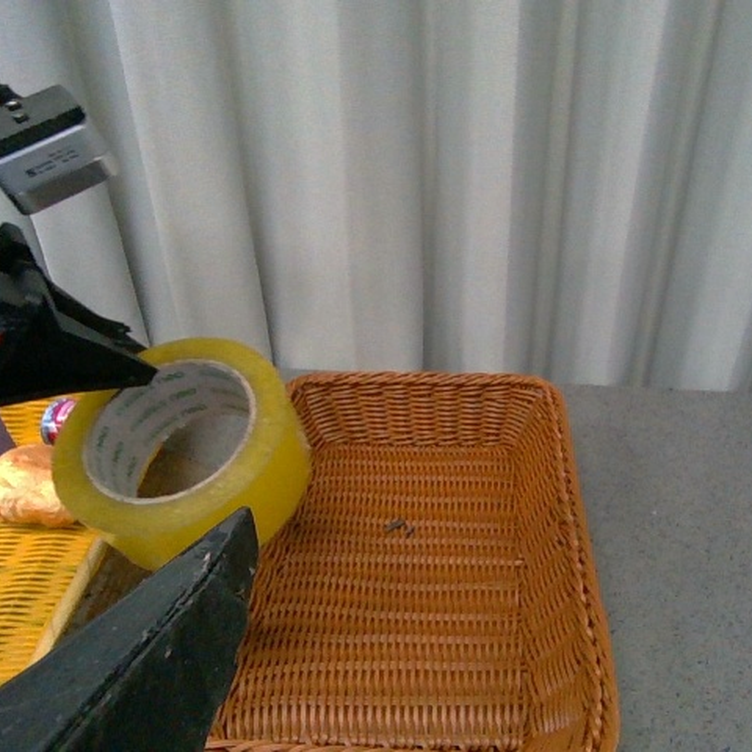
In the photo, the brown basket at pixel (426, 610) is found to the left of the gripper.
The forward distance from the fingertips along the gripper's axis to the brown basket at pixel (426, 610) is 0.20 m.
